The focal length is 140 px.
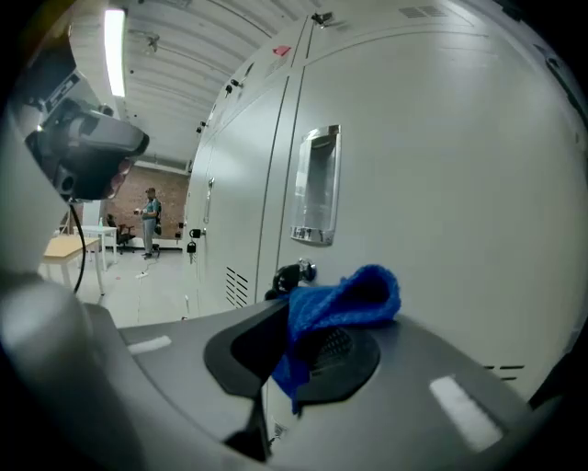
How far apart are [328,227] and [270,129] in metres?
0.159

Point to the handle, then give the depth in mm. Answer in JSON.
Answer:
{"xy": [317, 185], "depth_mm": 114}

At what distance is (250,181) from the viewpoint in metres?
0.179

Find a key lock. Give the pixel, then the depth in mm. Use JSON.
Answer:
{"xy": [292, 273], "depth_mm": 115}

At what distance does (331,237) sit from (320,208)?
0.085 feet

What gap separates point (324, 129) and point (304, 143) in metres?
0.024

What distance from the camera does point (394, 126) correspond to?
0.075 metres

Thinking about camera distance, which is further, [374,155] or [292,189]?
[292,189]

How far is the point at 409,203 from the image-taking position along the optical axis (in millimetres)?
72

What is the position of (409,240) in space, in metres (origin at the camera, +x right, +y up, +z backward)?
(0.069, -0.005, -0.071)

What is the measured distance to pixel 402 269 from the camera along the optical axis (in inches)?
2.85

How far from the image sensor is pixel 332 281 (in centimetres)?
10.1

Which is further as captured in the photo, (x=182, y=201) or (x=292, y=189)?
(x=182, y=201)

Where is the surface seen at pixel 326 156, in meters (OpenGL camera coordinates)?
(0.026, 0.065, -0.110)

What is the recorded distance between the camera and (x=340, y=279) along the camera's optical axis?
97 millimetres

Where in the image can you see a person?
[149,222]

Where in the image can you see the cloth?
(348, 297)

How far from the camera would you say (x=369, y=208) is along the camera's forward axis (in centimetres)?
8.8

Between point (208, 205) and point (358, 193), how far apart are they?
0.319 metres

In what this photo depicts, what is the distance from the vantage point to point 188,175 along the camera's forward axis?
11.414 ft

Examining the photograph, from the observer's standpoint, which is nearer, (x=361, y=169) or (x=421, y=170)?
(x=421, y=170)
